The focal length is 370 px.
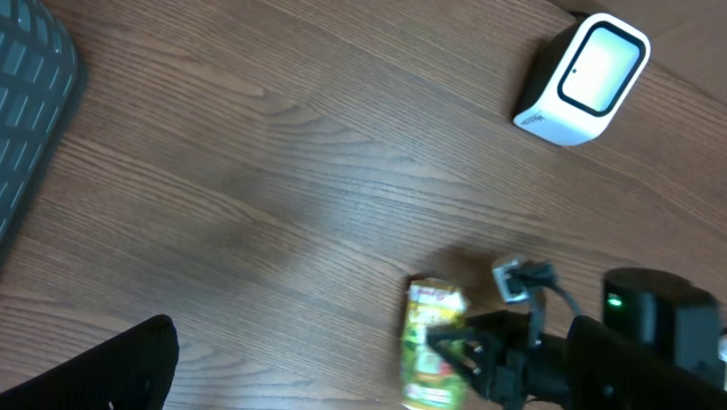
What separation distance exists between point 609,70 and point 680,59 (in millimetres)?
202

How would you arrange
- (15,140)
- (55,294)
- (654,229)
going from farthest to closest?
(654,229) > (55,294) > (15,140)

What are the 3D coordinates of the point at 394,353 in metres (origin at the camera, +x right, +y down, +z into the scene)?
(0.037, 0.177, 0.438)

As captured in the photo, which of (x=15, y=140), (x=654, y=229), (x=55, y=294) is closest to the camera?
(x=15, y=140)

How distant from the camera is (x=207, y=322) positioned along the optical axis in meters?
0.40

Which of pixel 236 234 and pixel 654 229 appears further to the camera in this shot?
pixel 654 229

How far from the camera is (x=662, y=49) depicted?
489 millimetres

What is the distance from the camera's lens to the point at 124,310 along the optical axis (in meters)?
0.39

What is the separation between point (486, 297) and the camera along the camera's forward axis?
1.501 ft

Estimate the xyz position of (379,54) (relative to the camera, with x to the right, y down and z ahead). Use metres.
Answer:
(0.018, -0.174, 0.425)

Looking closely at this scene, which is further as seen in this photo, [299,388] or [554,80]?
[299,388]

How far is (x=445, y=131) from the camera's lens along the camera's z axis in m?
0.44

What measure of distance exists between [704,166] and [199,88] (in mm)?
670

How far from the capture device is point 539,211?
0.47m

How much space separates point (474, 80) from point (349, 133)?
0.17 meters

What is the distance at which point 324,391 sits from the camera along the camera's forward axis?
42.5cm

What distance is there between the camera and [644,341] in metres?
0.26

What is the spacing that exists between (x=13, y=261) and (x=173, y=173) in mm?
174

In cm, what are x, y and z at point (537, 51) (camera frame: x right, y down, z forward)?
(21.9, -19.3, 46.1)

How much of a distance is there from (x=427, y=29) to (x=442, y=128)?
0.385 feet

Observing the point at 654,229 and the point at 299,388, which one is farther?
the point at 654,229

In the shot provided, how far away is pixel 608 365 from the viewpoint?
0.07 m

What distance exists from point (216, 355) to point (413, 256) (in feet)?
0.81
